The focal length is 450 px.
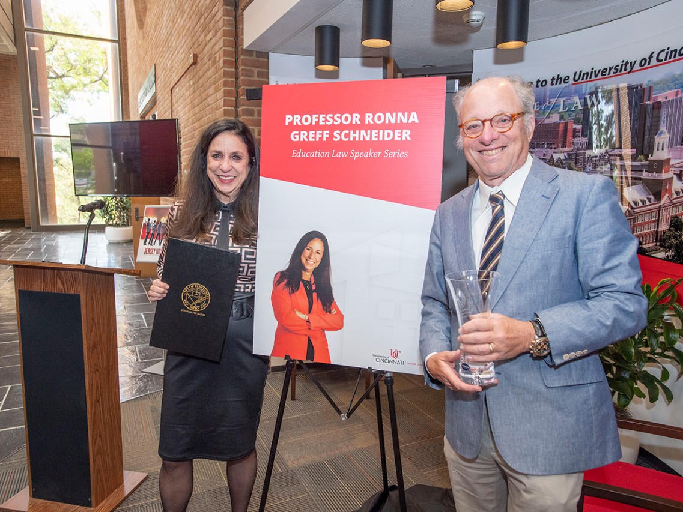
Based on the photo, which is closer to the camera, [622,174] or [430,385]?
[430,385]

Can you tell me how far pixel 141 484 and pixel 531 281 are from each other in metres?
2.13

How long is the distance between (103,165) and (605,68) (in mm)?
5560

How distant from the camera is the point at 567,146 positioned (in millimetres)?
3146

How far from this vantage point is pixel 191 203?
1698 mm

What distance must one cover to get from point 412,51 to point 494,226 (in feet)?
11.5

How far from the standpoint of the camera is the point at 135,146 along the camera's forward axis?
5452mm

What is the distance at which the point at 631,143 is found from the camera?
2699 mm

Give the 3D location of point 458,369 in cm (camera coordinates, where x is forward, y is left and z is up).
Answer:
(108, -28, -27)

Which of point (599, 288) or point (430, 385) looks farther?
point (430, 385)

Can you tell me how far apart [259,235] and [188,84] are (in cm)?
474

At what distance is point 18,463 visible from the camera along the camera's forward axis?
2410 mm

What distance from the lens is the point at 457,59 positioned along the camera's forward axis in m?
4.44

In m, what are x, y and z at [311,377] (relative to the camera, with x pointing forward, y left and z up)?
(1.66, 0.11, -0.45)

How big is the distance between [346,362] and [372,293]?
263mm

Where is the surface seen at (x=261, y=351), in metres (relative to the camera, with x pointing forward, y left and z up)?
(1.63, 0.29, -0.35)

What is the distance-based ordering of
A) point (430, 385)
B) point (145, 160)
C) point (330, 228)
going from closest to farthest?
point (430, 385)
point (330, 228)
point (145, 160)

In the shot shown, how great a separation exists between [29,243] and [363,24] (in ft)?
33.4

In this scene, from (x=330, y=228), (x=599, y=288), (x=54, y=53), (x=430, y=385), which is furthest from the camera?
(x=54, y=53)

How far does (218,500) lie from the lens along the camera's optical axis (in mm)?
2135

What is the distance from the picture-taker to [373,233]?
59.5 inches

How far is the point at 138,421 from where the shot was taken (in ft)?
9.39

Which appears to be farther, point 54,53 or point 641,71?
point 54,53
